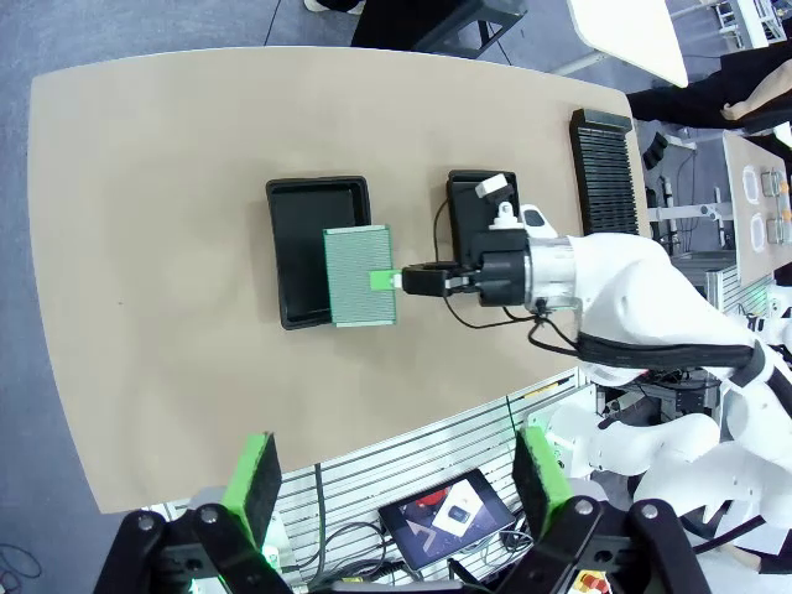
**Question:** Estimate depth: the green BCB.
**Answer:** 526 millimeters from the camera.

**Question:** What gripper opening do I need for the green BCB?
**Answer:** 82 millimeters, roughly.

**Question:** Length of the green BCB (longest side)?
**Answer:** Probably 118 millimeters.

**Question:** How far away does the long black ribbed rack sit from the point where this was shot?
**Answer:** Approximately 835 millimeters.

